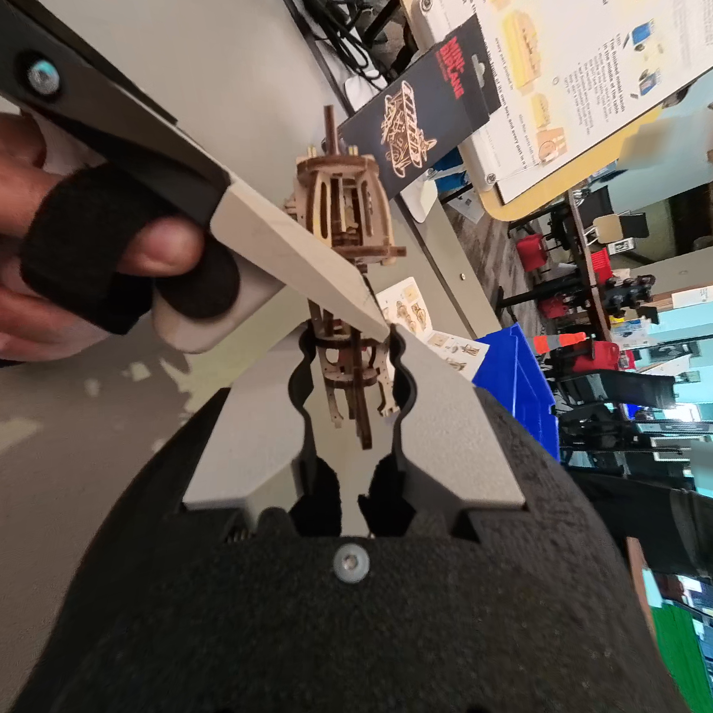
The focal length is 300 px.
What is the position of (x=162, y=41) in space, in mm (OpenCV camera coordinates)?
(-151, -245, 233)

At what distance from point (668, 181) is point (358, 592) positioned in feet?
24.82

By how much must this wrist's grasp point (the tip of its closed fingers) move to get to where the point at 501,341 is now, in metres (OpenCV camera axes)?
(0.226, -0.008, 0.311)

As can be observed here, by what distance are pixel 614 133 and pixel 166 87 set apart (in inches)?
20.32

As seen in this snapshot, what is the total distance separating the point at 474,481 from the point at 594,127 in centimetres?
53.6

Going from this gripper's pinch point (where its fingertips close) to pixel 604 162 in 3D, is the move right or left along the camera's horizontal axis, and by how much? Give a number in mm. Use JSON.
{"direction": "right", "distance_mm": 337}

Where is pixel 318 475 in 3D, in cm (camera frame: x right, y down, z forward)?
(-3.3, 10.5, 26.2)

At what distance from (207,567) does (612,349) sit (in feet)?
9.74

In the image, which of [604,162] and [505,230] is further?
[505,230]

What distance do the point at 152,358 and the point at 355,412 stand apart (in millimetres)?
141

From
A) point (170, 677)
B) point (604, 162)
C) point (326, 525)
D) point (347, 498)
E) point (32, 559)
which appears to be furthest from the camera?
point (604, 162)

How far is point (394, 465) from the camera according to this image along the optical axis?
32.0 cm

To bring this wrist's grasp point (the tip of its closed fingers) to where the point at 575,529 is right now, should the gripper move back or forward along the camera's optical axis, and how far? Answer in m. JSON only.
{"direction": "back", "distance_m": 0.095}

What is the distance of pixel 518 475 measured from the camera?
2.66 inches

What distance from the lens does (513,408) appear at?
14.41 inches

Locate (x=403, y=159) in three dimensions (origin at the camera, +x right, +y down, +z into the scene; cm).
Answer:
(5.6, -23.4, 35.5)

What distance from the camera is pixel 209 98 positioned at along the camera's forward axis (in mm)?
255

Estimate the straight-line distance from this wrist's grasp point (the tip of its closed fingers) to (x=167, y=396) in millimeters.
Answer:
131

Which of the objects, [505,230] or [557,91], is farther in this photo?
[505,230]

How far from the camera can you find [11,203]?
0.242 ft

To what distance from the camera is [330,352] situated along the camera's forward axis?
0.971ft

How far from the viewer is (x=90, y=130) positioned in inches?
2.67

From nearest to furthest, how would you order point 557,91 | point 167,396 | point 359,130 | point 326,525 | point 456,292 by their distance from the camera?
point 167,396 < point 326,525 < point 359,130 < point 557,91 < point 456,292

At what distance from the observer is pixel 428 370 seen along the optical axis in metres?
0.10

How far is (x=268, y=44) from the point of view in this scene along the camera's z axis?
321mm

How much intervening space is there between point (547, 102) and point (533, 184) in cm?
8.9

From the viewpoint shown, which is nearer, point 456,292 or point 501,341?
point 501,341
